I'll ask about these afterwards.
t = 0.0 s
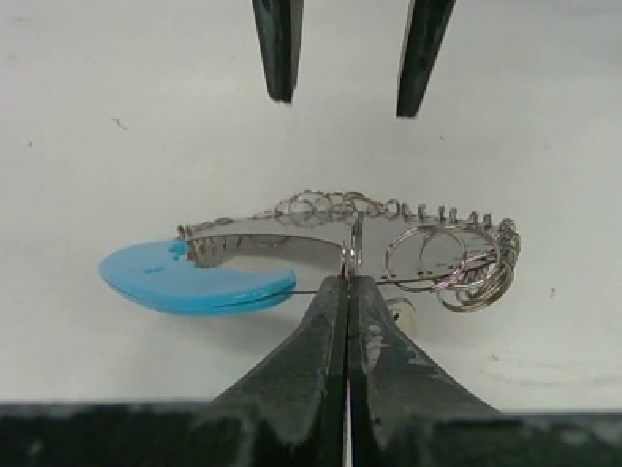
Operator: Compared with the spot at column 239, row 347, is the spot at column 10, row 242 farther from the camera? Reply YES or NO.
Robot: YES
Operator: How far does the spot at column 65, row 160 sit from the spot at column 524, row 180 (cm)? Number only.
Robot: 26.5
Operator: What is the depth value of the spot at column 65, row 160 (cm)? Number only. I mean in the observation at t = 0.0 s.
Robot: 37.9
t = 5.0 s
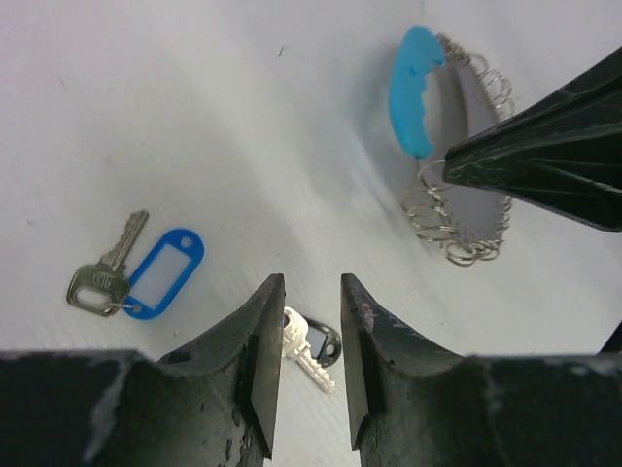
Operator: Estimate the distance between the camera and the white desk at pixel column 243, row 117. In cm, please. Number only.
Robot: 21.7
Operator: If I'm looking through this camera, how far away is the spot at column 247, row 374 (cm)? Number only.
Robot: 7.2
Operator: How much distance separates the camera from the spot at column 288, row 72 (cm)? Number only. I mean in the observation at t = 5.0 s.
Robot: 23.5
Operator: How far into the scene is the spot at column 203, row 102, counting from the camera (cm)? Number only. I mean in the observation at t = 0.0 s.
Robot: 38.4
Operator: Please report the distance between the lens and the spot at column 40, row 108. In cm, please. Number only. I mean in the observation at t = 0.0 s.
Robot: 41.7
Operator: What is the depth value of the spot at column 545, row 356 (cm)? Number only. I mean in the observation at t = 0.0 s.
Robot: 24.1
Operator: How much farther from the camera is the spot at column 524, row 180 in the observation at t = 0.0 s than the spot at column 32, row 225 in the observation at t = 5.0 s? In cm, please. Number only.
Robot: 12.8
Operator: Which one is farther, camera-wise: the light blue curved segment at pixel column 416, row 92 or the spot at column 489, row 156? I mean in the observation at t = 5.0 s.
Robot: light blue curved segment at pixel column 416, row 92
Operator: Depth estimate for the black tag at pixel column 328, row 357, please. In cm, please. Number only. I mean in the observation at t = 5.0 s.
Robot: 20.7
